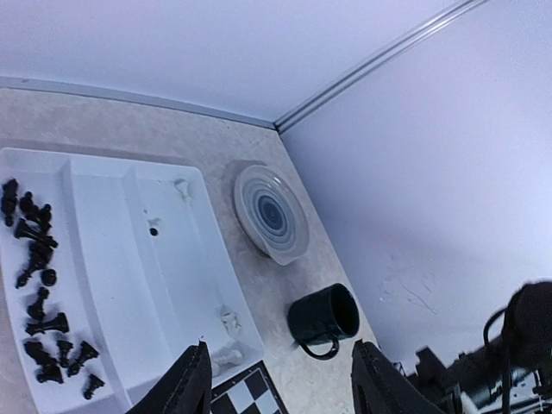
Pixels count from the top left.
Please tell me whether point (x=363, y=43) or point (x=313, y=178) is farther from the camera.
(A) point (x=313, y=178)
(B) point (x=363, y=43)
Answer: A
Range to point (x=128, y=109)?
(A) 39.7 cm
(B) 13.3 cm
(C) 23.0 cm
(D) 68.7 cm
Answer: A
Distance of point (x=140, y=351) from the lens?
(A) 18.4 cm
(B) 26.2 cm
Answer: B
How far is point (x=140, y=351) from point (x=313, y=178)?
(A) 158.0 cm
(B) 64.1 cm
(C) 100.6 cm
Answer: B
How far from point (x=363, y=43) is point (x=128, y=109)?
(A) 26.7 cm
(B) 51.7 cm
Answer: B
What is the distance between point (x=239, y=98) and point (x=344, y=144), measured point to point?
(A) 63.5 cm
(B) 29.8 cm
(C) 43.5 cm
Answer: B
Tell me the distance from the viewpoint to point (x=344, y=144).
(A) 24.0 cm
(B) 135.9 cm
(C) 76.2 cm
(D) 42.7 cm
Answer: C
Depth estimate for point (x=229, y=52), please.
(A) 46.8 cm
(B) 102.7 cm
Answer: A
